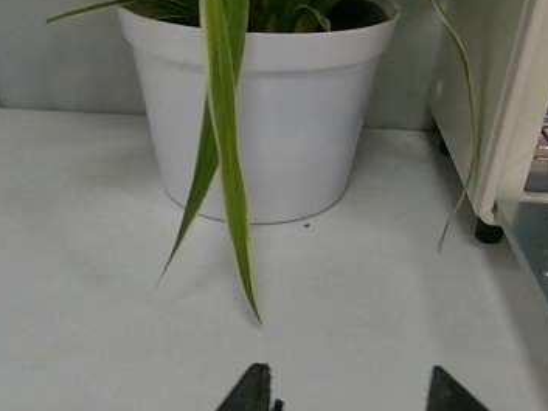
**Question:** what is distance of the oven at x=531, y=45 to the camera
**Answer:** 326 millimeters from the camera.

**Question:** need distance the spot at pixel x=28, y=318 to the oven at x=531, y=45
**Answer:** Straight line: 301 millimeters.

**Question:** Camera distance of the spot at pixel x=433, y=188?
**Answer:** Roughly 484 millimeters from the viewpoint.

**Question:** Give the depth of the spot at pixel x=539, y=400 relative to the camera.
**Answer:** Roughly 288 millimeters from the viewpoint.

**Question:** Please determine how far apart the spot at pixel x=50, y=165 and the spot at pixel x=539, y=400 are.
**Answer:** 392 millimeters or so.

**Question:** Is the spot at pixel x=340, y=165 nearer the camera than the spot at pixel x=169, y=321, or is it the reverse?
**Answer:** The spot at pixel x=169, y=321 is the nearer one.

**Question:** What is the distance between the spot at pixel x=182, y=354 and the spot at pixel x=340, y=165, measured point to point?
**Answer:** Roughly 181 millimeters in a straight line.

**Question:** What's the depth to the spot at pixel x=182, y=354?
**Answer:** Estimated at 307 millimeters.

